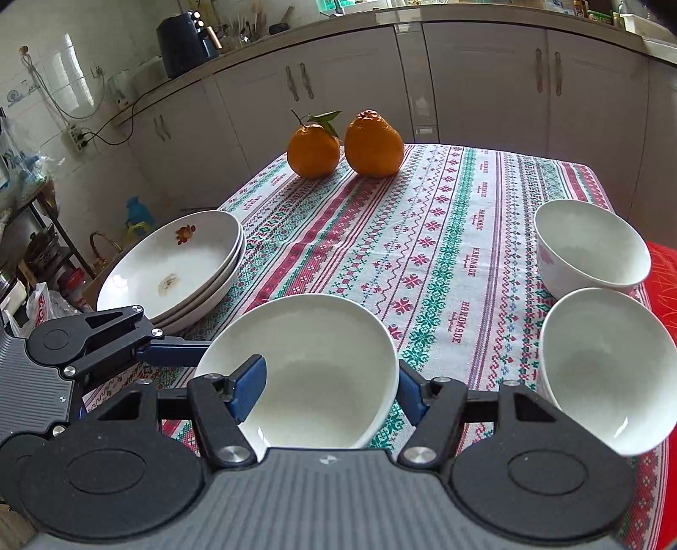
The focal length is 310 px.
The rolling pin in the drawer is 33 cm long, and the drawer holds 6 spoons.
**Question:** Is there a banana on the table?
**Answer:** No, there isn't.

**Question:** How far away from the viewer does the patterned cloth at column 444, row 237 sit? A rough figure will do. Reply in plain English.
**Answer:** In this image, the depth of the patterned cloth at column 444, row 237 is roughly 12 inches.

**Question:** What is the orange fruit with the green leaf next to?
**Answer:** It is next to another orange fruit on the table.

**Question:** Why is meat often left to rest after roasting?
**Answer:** So it keeps more of its juices.

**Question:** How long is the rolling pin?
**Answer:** 33 cm

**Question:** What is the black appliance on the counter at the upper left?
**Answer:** It looks like an electric kettle.

